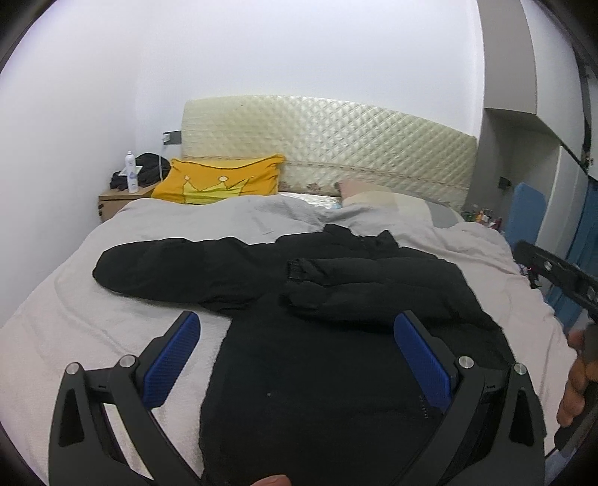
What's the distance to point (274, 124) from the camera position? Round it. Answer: 1.04 metres
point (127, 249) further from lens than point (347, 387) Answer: yes
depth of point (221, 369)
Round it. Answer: 0.27 metres
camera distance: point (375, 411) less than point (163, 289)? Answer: yes
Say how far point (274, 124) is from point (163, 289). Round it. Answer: 0.96 metres
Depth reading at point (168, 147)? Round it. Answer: 1.20 metres
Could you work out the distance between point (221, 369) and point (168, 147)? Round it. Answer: 1.41 metres
